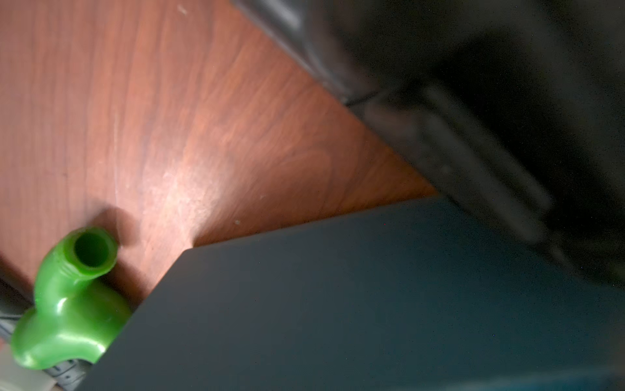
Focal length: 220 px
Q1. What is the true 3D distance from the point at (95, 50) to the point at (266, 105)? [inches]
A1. Straight line: 2.3 inches.

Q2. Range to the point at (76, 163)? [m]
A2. The point at (76, 163) sits about 0.087 metres away.

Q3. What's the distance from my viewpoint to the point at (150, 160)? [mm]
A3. 87 millimetres, roughly.

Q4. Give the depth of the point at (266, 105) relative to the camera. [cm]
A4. It's 7.9 centimetres away.

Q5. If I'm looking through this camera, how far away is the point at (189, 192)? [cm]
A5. About 9.2 centimetres from the camera.

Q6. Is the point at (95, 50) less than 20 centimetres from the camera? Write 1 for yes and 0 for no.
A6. 1

